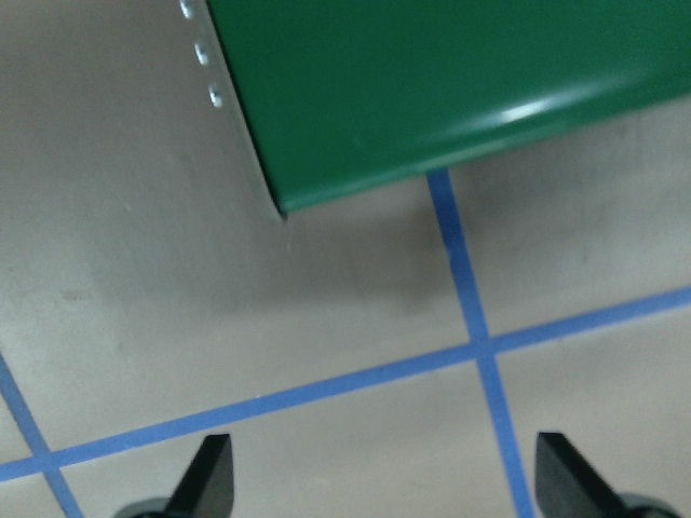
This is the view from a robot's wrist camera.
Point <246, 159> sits 23cm from the camera.
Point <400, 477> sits 27cm from the camera.
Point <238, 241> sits 24cm from the camera.
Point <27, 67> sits 22cm from the camera.
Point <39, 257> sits 24cm from the camera.
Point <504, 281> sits 24cm from the camera.
